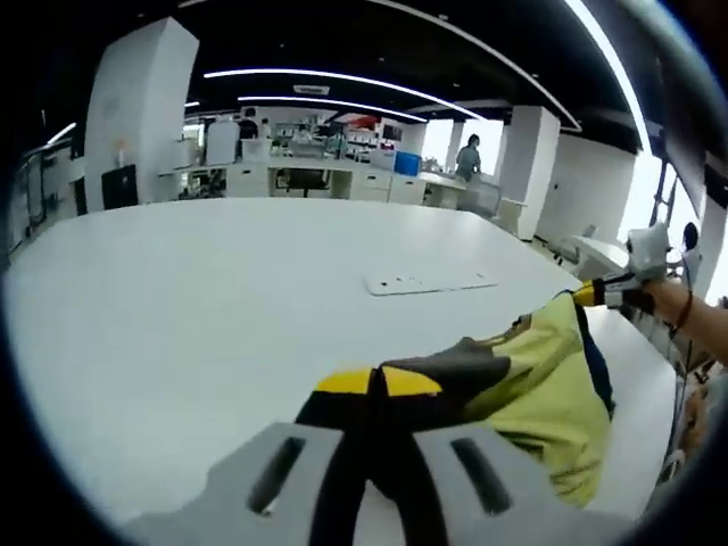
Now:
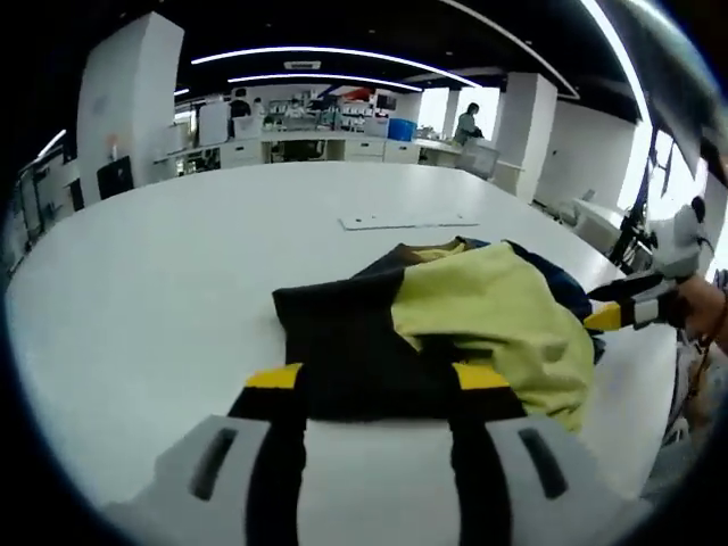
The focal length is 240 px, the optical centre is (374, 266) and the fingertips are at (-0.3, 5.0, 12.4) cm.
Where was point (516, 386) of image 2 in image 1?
[553, 475]
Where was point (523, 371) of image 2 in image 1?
[560, 462]
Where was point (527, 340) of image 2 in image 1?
[571, 440]
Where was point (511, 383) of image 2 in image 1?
[549, 474]
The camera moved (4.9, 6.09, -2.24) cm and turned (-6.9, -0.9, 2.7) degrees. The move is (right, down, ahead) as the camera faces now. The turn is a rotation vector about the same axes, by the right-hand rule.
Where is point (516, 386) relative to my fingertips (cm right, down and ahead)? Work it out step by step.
Same point in image 1: (553, 475)
Lens distortion: too large to triangulate
Estimated depth ≈ 13.7 cm
Right of the camera ≈ 10.5 cm
Down from the camera ≈ 8.8 cm
From the fingertips = (right, down, depth) − fingertips = (10.5, 8.8, 13.7) − (-0.3, 5.0, 12.4) = (10.8, 3.8, 1.3) cm
Would closing now pinch that exact spot? no
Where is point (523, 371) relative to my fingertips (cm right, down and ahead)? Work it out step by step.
Same point in image 1: (560, 462)
Lens distortion: too large to triangulate
Estimated depth ≈ 14.1 cm
Right of the camera ≈ 11.2 cm
Down from the camera ≈ 7.8 cm
From the fingertips = (right, down, depth) − fingertips = (11.2, 7.8, 14.1) − (-0.3, 5.0, 12.4) = (11.5, 2.8, 1.7) cm
Would closing now pinch that exact spot? no
